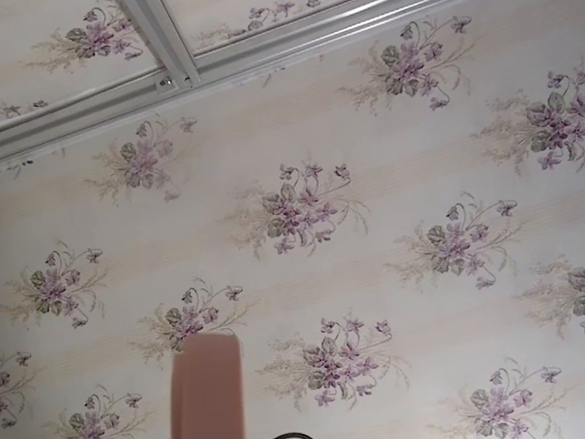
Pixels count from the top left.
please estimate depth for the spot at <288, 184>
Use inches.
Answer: 32.1
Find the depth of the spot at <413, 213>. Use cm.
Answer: 81.0
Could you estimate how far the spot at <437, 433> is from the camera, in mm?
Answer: 772
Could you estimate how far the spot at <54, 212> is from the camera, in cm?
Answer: 81.3
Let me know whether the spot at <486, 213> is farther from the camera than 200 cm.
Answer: nope
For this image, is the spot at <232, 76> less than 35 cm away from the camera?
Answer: nope
